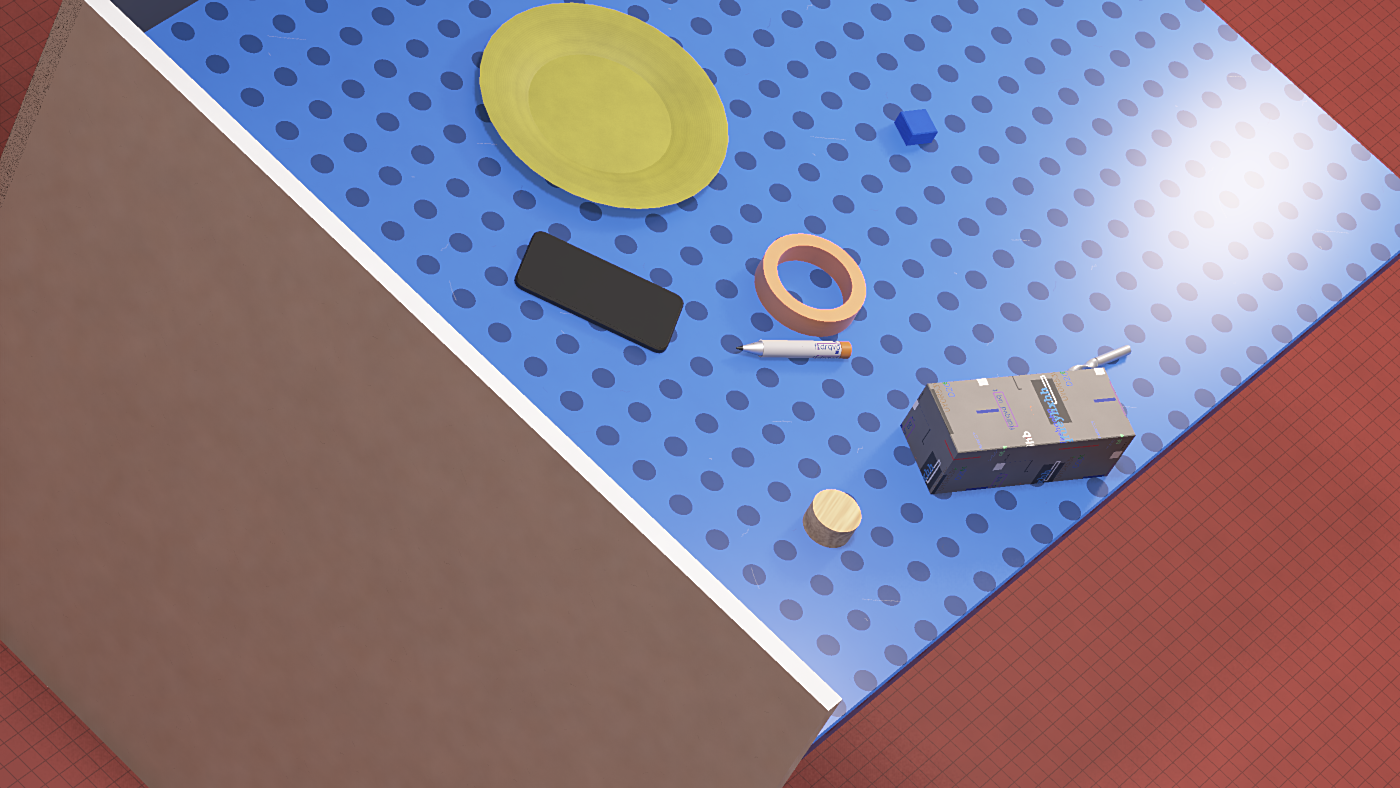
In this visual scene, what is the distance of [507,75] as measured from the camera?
186.94 inches

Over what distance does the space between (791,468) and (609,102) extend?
43.0 centimetres

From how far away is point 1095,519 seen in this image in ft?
18.497

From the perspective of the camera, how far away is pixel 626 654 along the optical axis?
4.407 meters

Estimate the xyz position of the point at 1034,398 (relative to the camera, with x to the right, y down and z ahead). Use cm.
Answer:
(31.1, 0.4, 466.0)

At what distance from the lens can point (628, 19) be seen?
190.63 inches

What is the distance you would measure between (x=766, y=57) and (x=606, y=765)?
2.592ft

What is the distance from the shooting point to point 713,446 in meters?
4.577

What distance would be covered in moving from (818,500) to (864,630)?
5.07 inches

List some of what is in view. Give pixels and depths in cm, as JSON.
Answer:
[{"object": "box", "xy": [1017, 430], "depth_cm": 462.8}, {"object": "marker", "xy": [799, 349], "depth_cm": 466.6}]

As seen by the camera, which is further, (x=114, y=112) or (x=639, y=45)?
(x=639, y=45)

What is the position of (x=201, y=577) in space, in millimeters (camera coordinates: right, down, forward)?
(-472, 174, 4751)

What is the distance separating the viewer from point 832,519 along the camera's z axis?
454.0 centimetres

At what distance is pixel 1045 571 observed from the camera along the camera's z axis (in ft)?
18.256

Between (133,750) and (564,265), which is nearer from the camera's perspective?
(564,265)

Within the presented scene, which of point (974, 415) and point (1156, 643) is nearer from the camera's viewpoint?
point (974, 415)

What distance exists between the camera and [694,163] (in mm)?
4764

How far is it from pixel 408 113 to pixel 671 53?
0.964 ft
